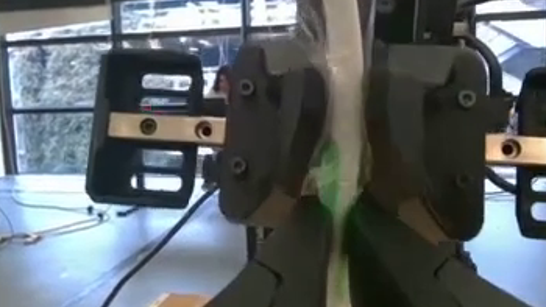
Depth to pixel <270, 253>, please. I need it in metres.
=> 0.078 m, roughly.
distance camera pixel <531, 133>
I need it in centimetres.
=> Close to 16.9 cm.
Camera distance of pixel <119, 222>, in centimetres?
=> Maybe 412.7 cm.
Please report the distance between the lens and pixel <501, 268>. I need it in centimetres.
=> Pixel <501, 268> sits about 278.5 cm away.
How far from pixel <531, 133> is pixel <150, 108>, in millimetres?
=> 135 mm
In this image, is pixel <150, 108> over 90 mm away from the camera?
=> Yes
